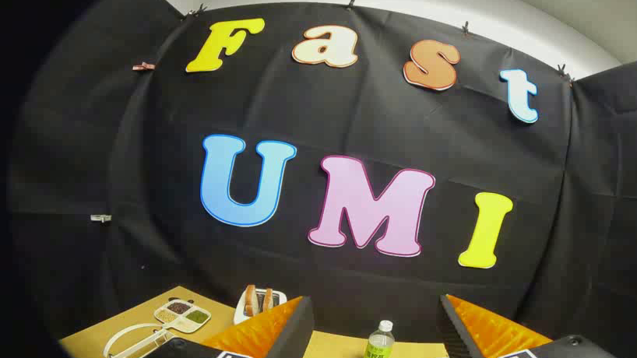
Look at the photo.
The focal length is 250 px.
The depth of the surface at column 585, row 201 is 557 mm.
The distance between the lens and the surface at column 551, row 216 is 645 mm.
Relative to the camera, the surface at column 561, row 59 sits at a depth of 663 mm.
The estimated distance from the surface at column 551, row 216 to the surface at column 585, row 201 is 172 mm.
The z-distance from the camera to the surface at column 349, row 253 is 737 mm.
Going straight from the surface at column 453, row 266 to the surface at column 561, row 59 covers 1252 mm.
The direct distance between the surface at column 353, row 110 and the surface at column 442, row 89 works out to 314 mm.
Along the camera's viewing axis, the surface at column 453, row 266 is 688 mm out.
